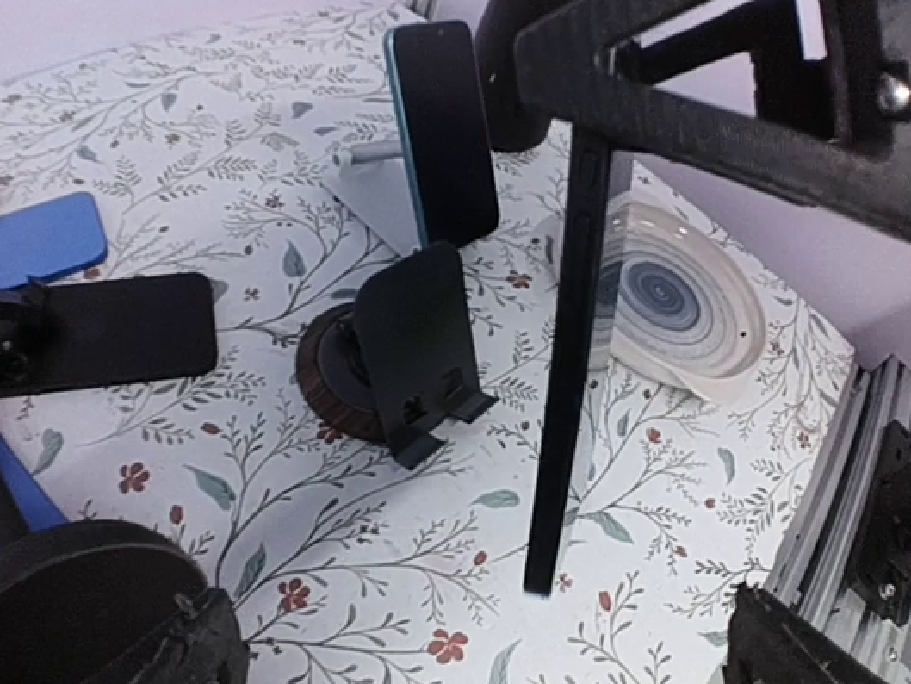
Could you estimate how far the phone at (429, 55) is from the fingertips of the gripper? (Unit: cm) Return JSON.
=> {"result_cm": 31.8}
